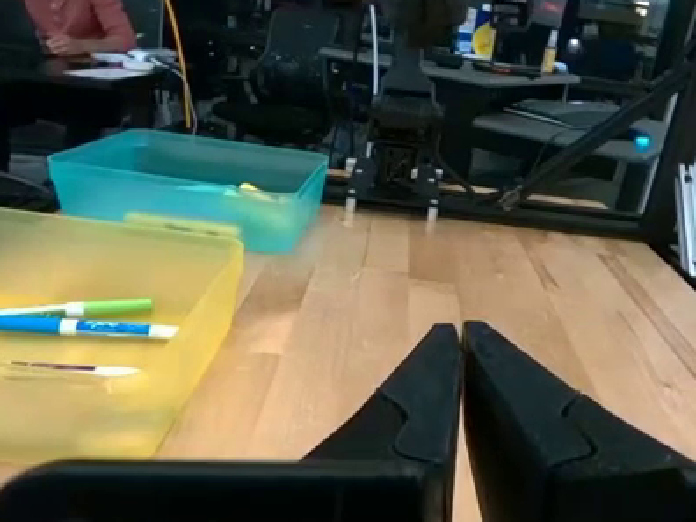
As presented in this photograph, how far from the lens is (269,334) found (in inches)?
17.96

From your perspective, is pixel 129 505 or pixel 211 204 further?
pixel 211 204

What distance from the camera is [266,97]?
10.663 ft

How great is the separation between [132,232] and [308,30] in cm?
288.5

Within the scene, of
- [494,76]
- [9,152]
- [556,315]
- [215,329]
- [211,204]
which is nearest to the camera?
[215,329]

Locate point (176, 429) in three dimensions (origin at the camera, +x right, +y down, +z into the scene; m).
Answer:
(-0.100, 0.099, 0.348)

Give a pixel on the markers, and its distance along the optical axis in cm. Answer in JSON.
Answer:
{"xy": [72, 324], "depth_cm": 42.2}

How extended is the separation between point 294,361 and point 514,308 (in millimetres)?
225

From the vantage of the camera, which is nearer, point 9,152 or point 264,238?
point 264,238

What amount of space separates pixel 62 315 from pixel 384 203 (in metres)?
0.427

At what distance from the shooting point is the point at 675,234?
719mm

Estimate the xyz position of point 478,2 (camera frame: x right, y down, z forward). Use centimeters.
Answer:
(11.8, -23.3, 49.8)

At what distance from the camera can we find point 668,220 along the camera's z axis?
2.351 feet

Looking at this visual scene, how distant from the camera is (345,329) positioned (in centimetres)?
47.1

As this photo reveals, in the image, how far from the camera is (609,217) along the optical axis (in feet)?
2.508

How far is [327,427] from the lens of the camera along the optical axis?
1.179ft

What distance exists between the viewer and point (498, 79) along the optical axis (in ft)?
3.938

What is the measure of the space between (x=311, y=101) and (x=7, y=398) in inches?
118.07
